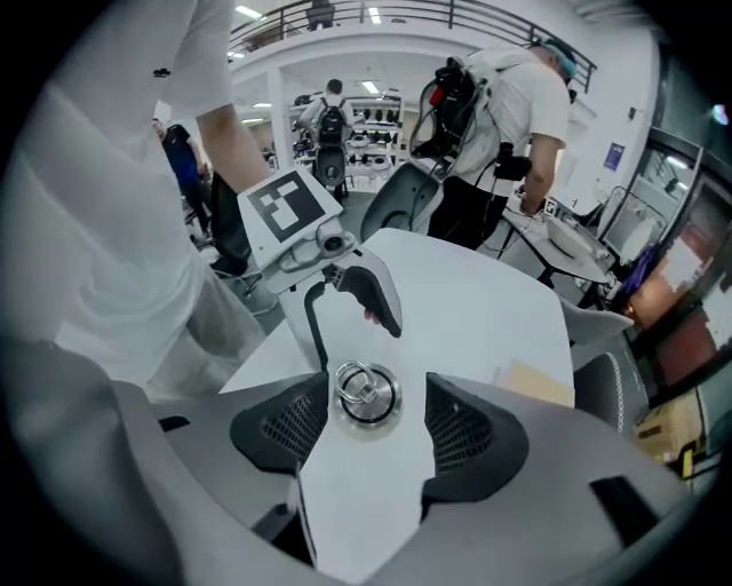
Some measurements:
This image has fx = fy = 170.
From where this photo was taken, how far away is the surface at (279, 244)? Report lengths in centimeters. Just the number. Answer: 13.1
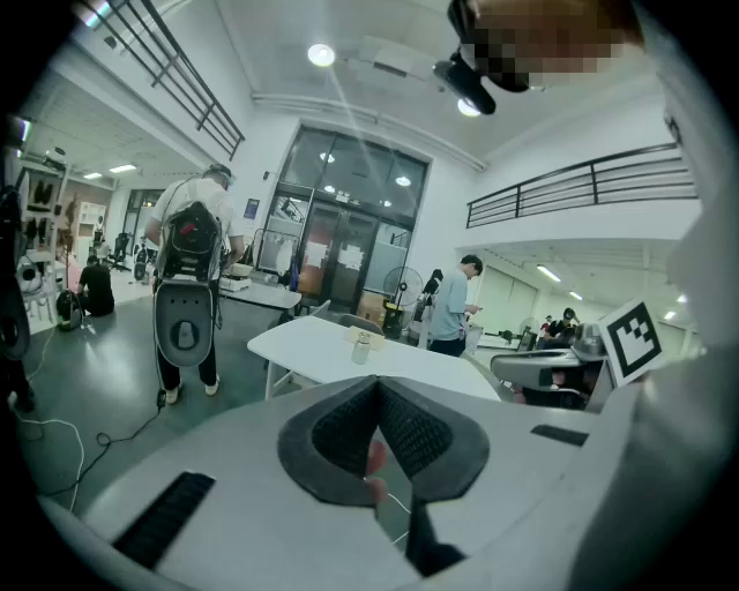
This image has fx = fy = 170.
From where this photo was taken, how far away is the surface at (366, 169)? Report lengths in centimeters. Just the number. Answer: 384.8
